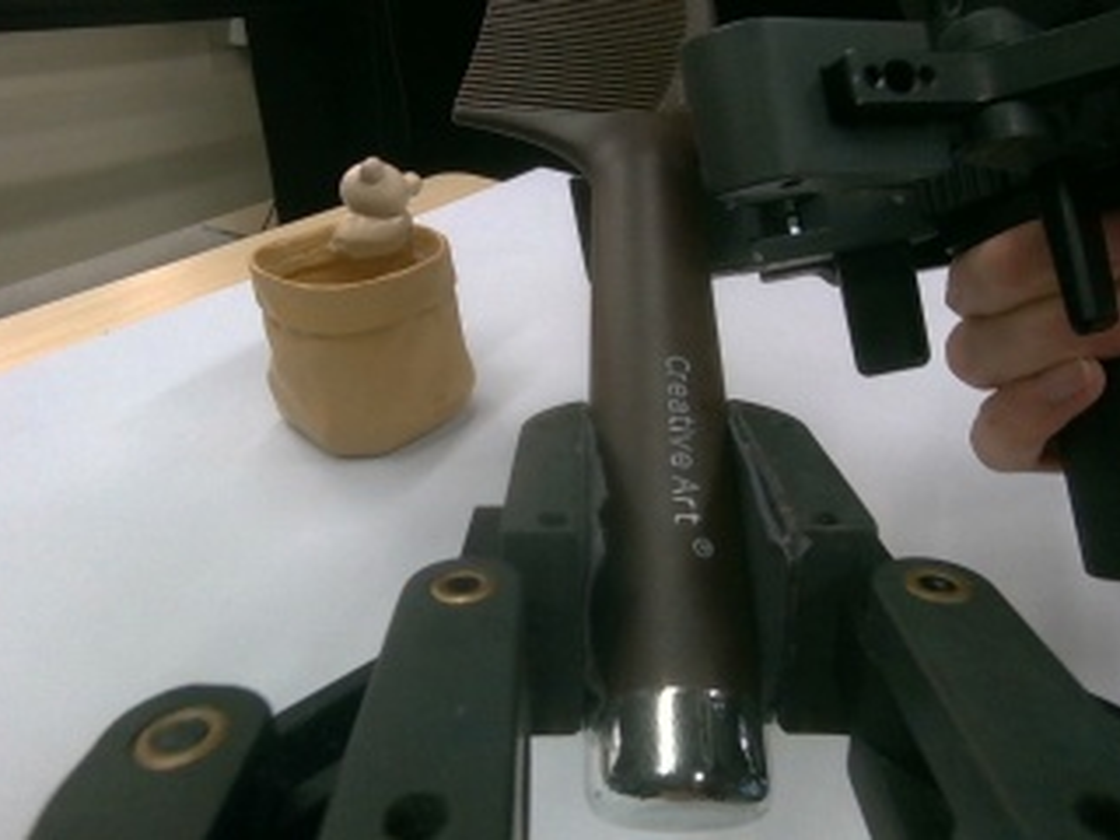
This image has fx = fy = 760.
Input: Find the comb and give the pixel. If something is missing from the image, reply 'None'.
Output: column 649, row 351
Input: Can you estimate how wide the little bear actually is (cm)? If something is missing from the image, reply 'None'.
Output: About 2.6 cm
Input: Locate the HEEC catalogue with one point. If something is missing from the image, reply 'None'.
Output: None
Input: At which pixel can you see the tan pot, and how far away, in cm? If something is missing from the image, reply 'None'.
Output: column 365, row 341, 28.3 cm
